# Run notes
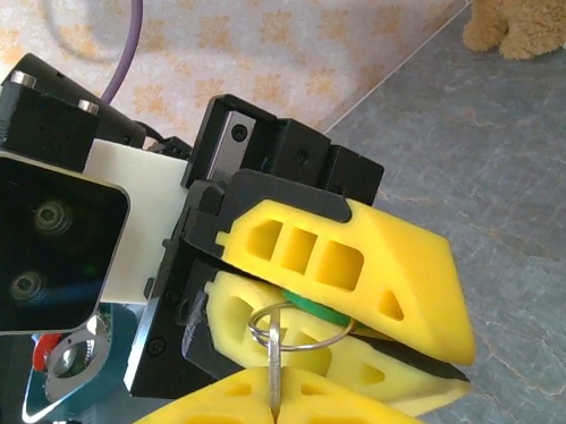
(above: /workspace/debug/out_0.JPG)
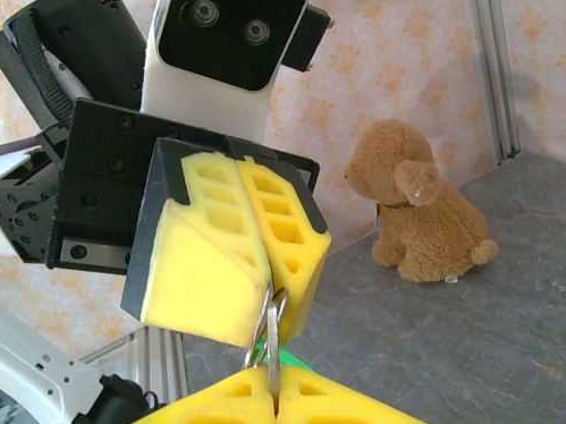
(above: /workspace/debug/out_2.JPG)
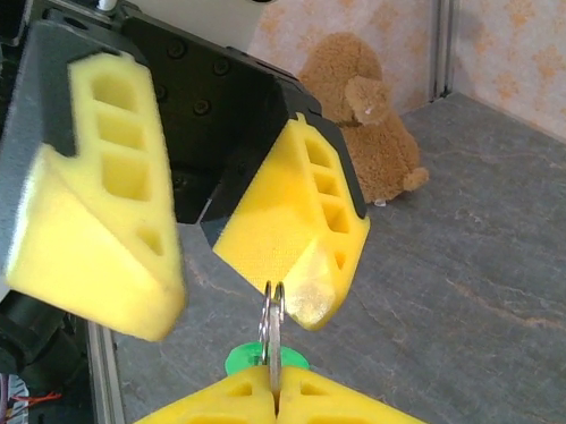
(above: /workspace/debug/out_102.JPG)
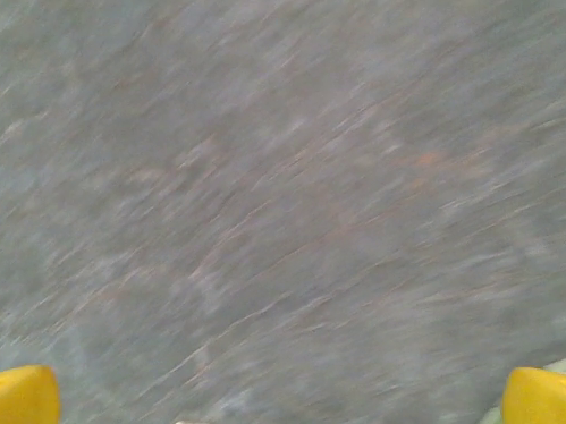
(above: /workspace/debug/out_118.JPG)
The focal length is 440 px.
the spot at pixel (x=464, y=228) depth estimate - 0.254 m.
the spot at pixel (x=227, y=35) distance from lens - 0.336 m.
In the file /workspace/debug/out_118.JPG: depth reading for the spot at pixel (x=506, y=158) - 0.272 m.
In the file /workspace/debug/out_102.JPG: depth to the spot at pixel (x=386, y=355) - 0.460 m.
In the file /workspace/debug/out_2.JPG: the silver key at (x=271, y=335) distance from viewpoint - 0.087 m.
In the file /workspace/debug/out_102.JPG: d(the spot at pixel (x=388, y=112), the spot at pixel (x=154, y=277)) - 0.485 m.
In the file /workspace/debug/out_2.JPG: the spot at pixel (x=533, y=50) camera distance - 0.727 m.
